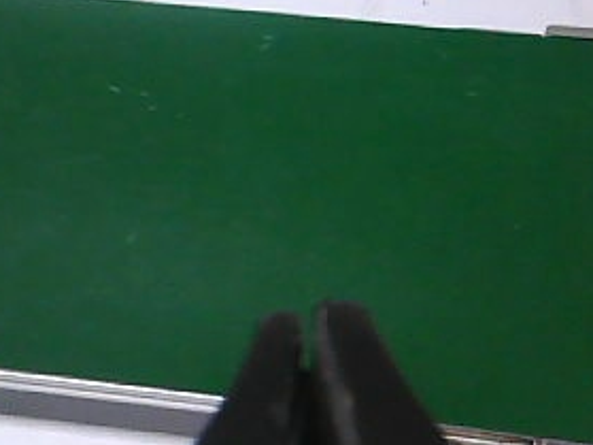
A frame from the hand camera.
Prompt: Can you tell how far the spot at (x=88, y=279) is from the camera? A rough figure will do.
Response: about 364 mm

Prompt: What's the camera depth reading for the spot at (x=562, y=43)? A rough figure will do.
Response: about 379 mm

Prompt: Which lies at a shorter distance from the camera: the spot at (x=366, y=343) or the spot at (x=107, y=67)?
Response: the spot at (x=366, y=343)

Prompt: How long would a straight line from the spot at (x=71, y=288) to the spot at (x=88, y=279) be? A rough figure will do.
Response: about 6 mm

